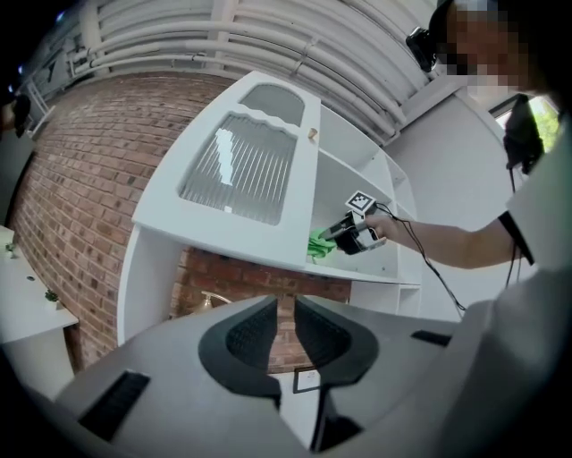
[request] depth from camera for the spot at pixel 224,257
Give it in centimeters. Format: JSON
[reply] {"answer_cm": 47.5}
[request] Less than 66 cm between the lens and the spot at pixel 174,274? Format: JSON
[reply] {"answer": true}
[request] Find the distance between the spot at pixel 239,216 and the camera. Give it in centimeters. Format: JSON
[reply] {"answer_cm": 20.8}
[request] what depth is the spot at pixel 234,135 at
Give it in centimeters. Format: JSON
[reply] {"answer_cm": 24.7}
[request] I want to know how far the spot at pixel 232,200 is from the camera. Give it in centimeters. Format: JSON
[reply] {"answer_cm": 21.7}
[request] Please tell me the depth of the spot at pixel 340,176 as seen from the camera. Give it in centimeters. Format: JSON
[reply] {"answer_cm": 42.2}
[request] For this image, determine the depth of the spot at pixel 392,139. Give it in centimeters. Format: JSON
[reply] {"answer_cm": 95.4}
